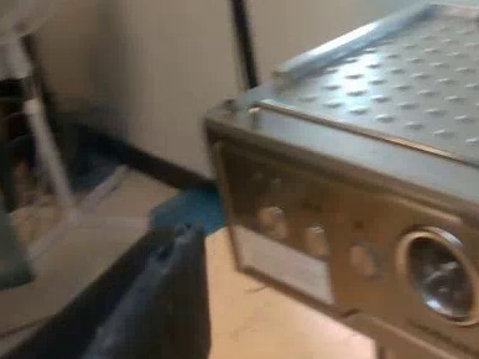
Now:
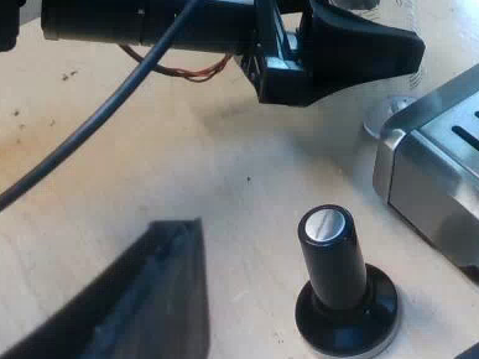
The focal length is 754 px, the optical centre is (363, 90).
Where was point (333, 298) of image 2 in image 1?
out of view
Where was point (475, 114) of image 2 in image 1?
out of view
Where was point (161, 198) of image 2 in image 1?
out of view
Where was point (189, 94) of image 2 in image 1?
out of view
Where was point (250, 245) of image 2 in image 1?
out of view
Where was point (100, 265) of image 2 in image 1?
out of view
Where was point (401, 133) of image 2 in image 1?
out of view
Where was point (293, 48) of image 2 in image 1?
out of view
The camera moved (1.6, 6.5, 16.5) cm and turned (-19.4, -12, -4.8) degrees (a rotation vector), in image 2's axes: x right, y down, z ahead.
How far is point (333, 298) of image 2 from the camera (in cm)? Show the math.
In image 1: out of view, so can't triangulate
Depth ≈ 34.1 cm
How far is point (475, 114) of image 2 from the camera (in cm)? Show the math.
In image 1: out of view, so can't triangulate
Depth ≈ 38.4 cm
